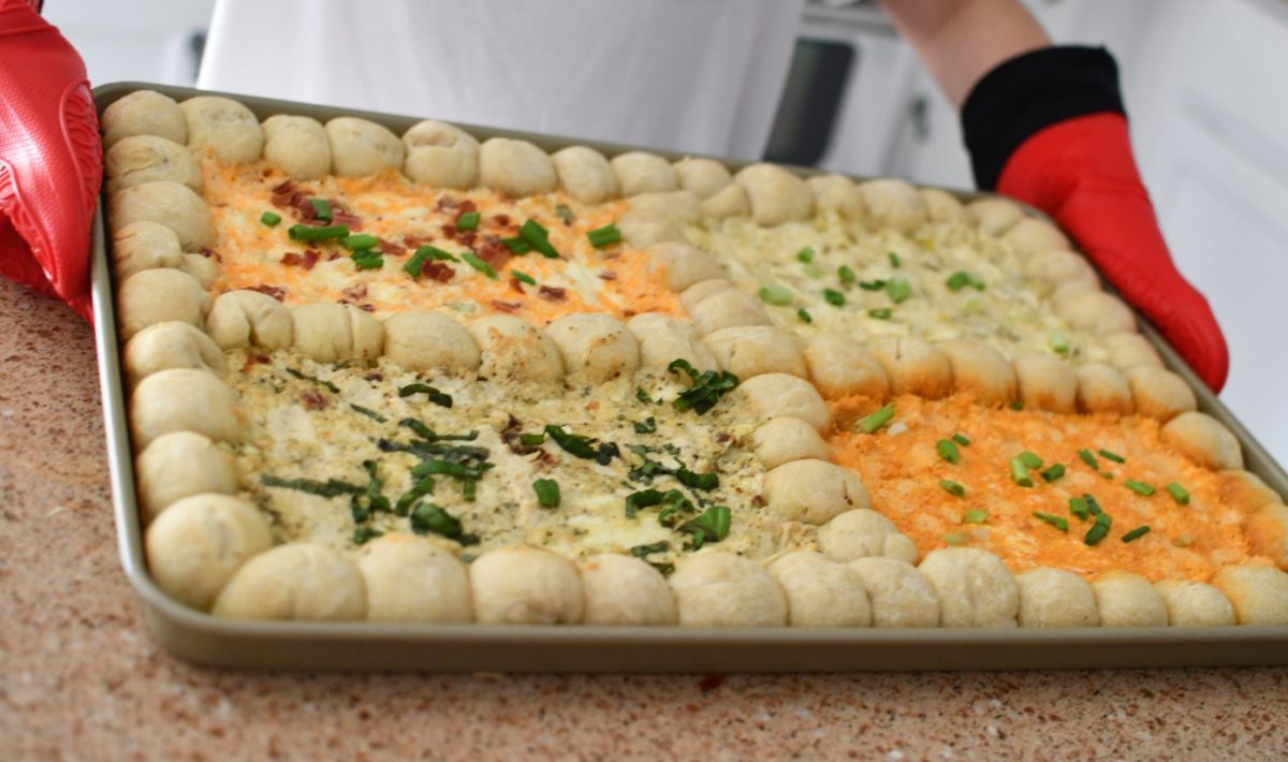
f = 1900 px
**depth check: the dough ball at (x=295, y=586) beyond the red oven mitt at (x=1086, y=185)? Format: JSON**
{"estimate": false}

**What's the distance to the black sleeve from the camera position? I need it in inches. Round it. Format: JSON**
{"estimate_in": 42}

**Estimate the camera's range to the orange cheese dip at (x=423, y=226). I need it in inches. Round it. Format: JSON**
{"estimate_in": 34}

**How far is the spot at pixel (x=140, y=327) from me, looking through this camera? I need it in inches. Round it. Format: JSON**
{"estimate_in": 29}

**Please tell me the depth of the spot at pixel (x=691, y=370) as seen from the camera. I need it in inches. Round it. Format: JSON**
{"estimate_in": 32}

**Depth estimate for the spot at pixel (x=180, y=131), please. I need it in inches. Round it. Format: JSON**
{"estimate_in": 33}

